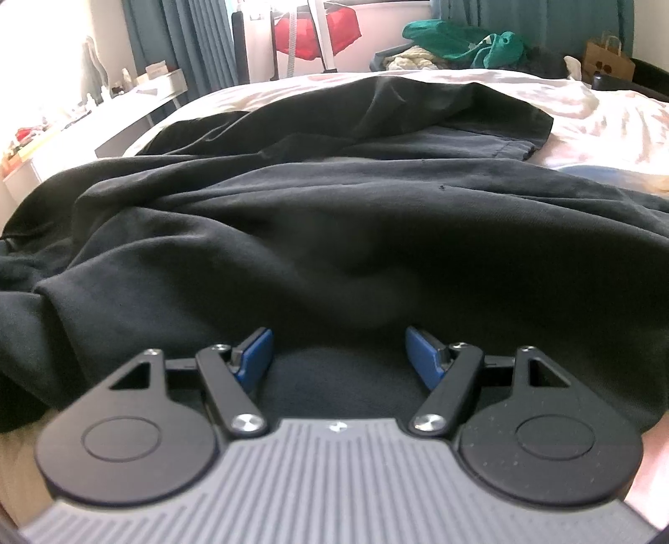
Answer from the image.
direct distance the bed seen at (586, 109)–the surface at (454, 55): 103.8 cm
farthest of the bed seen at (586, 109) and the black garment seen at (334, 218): the bed
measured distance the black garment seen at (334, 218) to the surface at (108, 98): 193.9 cm
